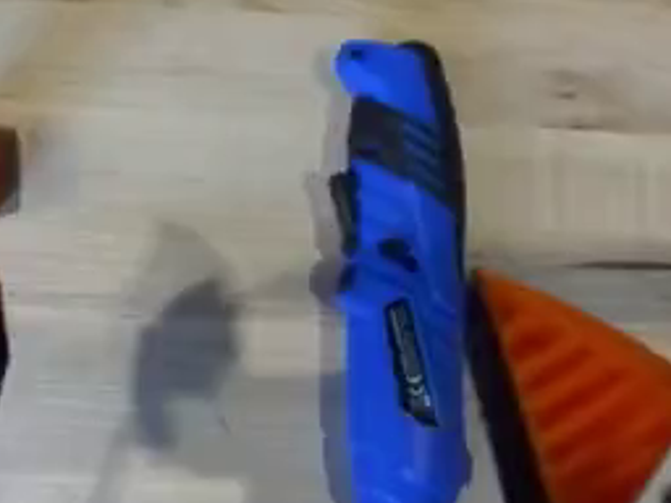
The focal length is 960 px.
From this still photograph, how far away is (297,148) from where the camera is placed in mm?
422

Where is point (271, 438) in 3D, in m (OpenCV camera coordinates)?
(-0.028, 0.080, 0.410)

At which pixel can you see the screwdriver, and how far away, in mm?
(397, 299), 379 mm

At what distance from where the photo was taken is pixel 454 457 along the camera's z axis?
378 millimetres

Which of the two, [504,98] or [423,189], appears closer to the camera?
[423,189]

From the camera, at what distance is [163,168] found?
0.415 metres

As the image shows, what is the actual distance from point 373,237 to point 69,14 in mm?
170

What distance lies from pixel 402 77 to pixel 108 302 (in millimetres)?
156

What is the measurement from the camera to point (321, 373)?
0.415 metres

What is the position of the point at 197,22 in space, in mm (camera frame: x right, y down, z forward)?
(-61, -102, 422)

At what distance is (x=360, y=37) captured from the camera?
1.406 feet

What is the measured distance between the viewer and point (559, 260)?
1.408 feet

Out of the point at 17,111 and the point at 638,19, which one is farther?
the point at 638,19

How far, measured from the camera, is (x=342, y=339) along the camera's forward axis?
0.417 metres

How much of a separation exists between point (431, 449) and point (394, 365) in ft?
0.113

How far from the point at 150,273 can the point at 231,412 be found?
69 millimetres

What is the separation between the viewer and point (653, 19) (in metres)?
0.442
